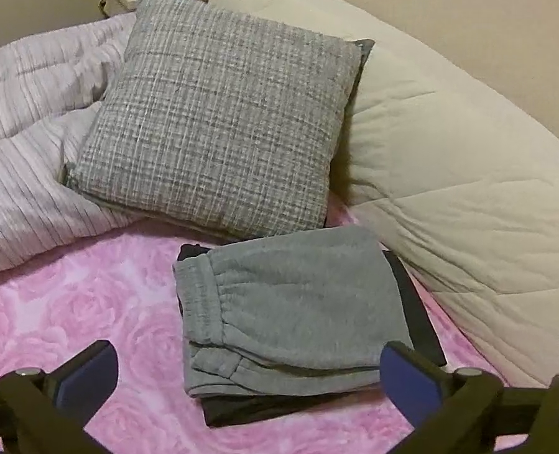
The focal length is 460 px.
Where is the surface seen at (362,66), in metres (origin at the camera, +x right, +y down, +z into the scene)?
(0.147, -0.279, 0.762)

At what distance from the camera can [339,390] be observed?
1.638 ft

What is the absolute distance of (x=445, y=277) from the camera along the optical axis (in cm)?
62.6

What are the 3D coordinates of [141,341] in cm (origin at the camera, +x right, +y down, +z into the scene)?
(-17.9, 14.9, 57.0)

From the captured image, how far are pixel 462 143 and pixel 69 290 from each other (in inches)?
23.40

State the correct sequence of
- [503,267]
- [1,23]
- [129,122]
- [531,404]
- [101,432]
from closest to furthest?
[531,404] → [101,432] → [503,267] → [129,122] → [1,23]

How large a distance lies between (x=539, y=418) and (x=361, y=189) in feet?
2.317

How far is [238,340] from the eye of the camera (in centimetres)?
49.6

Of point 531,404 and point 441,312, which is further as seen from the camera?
point 441,312

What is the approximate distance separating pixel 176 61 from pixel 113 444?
53.7 cm

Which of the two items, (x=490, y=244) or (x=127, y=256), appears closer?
(x=490, y=244)

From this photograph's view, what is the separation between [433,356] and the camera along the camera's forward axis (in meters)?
0.558

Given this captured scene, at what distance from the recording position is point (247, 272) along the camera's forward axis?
22.02 inches

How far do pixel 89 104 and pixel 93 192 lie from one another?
261 millimetres

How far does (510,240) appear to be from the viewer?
53.8cm

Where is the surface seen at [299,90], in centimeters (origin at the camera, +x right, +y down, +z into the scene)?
(3.2, -20.8, 68.4)

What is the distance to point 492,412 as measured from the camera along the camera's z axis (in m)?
0.081

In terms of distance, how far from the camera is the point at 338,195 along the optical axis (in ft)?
2.664

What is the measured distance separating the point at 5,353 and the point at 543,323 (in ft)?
2.268

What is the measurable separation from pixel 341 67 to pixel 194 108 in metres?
0.255

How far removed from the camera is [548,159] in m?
0.516

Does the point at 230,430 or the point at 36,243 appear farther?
the point at 36,243

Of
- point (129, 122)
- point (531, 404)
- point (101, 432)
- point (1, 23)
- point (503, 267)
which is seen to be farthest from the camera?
point (1, 23)
